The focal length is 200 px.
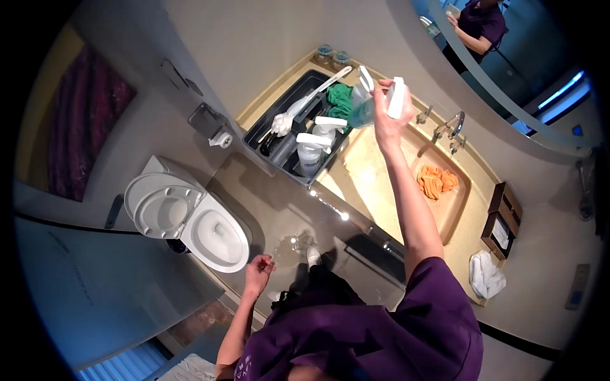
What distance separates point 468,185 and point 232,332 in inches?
42.86

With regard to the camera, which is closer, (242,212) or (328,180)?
(328,180)

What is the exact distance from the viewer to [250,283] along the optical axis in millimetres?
467

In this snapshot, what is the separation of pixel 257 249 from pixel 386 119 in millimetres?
1290

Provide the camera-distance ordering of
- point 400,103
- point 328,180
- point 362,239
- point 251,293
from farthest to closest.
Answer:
point 362,239
point 328,180
point 251,293
point 400,103

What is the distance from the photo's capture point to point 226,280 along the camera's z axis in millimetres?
1388

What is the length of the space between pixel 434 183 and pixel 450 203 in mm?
173

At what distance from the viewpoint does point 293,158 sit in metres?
0.664

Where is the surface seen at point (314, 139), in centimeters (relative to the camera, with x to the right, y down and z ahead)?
(0.7, -12.0, 44.3)

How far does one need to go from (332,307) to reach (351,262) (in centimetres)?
115.6

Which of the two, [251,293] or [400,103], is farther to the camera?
[251,293]

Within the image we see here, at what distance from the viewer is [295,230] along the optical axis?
1405 mm

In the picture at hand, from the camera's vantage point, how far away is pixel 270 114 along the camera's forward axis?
0.645 m

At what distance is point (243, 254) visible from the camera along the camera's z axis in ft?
3.271

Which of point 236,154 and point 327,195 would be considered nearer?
point 327,195

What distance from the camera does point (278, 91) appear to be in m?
0.754

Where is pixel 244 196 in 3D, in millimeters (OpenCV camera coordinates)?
(-510, 37, 1435)

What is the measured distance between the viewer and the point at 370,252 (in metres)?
1.342

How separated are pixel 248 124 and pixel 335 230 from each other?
0.980 metres

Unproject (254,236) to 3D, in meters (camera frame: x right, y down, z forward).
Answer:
(-0.414, 0.331, 1.365)

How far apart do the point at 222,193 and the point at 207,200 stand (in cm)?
40.6

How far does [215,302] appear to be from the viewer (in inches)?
51.07

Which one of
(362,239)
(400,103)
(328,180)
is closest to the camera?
(400,103)
